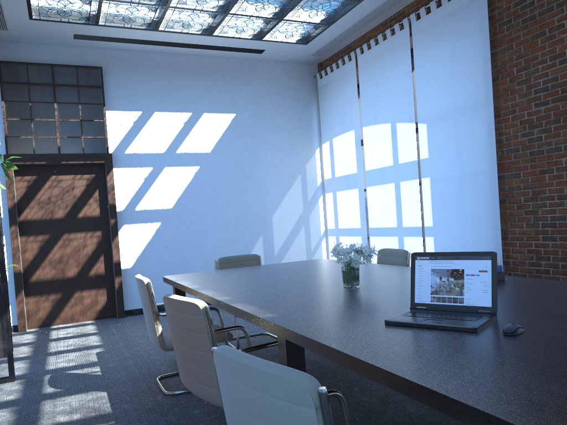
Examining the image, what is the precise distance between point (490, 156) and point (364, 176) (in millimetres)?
3309

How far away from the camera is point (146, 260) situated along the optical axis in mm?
7494

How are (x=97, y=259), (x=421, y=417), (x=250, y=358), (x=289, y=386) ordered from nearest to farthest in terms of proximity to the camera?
(x=289, y=386), (x=250, y=358), (x=421, y=417), (x=97, y=259)

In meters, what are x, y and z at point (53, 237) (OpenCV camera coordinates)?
(-3.28, 0.08, 7.02)

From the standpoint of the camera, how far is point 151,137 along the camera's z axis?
7538 millimetres

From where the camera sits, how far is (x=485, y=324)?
1.94 meters

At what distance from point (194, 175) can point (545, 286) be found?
5942mm

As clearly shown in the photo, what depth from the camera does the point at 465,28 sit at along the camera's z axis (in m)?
5.49

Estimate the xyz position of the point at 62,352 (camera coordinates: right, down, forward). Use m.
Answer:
(-2.44, 1.33, 5.41)

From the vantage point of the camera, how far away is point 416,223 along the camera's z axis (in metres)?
6.50

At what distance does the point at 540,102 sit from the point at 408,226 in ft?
7.70

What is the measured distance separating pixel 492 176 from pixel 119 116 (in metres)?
5.25

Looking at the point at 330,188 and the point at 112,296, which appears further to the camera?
the point at 330,188

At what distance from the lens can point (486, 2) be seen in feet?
17.1

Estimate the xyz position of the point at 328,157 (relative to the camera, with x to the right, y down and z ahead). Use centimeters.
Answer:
(77, -128, 849)

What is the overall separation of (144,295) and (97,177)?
4103 mm

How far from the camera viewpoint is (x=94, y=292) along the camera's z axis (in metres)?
7.24

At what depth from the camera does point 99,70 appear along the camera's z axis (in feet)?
23.6

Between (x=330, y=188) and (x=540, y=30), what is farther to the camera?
(x=330, y=188)

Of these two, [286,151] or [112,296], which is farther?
[286,151]

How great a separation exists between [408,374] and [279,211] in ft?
23.0

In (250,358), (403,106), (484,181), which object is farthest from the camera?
(403,106)

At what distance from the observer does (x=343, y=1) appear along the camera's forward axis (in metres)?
6.27
